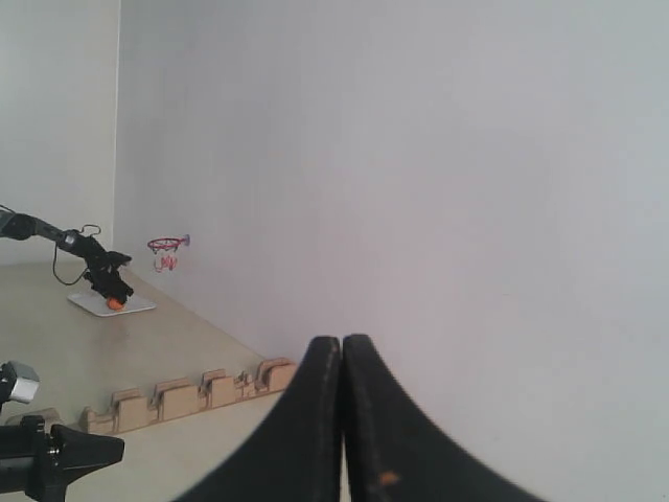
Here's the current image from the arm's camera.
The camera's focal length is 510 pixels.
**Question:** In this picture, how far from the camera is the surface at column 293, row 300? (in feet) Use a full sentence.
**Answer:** The range from the camera to the surface at column 293, row 300 is 4.0 feet.

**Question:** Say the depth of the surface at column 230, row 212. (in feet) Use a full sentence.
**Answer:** From the viewpoint of this photo, the surface at column 230, row 212 is 4.6 feet away.

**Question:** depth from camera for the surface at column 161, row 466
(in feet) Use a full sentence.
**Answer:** The range from the camera to the surface at column 161, row 466 is 2.9 feet.

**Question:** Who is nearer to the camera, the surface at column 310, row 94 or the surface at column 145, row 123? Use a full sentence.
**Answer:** Between the surface at column 145, row 123 and the surface at column 310, row 94, the nearer to the camera turns out to be the surface at column 310, row 94.

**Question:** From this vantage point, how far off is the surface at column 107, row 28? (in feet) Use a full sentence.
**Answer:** Along the camera's viewing axis, the surface at column 107, row 28 is 6.2 feet out.

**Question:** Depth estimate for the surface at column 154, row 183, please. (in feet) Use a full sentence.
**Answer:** The distance between the lens and the surface at column 154, row 183 is 5.8 feet.

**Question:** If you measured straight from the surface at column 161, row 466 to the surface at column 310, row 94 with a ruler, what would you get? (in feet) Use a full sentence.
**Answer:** The real-world distance between the surface at column 161, row 466 and the surface at column 310, row 94 is approximately 2.6 feet.

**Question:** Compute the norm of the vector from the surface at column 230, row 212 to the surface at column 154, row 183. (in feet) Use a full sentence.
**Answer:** The surface at column 154, row 183 lies at a distance from the surface at column 230, row 212 of about 1.6 feet.

